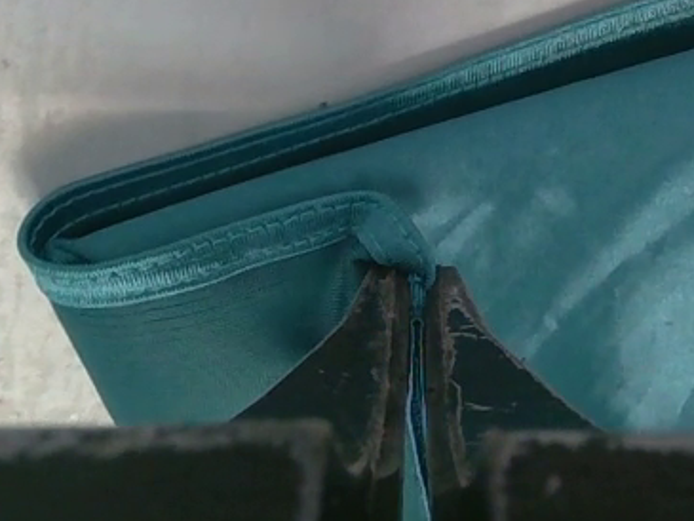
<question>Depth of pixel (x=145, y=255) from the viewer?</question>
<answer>13.5cm</answer>
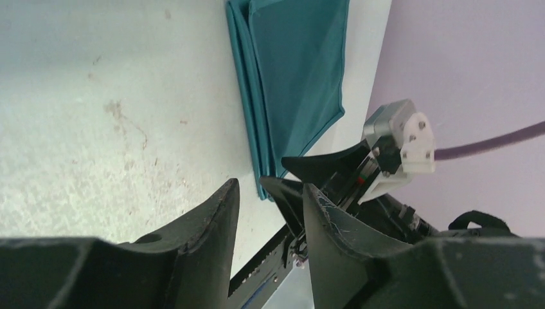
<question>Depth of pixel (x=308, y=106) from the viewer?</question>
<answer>39.4cm</answer>
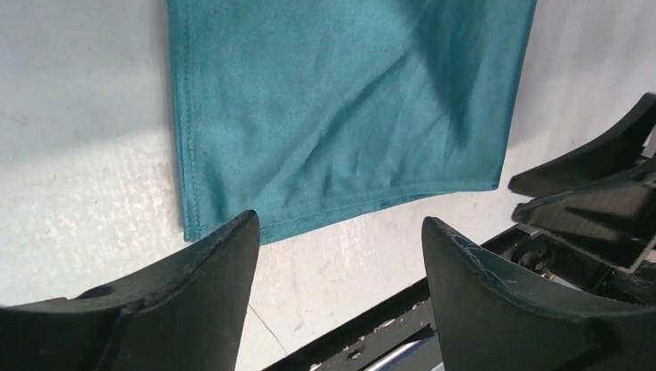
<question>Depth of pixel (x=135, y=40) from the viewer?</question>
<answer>15.5cm</answer>
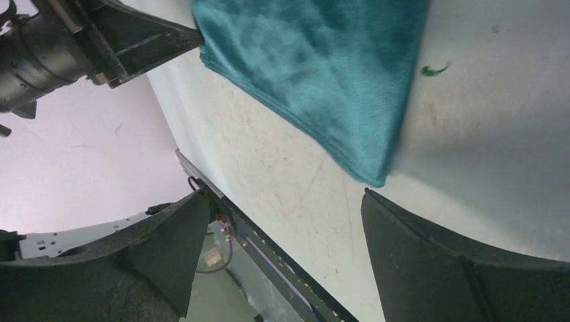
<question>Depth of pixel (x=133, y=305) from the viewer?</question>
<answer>7.6cm</answer>
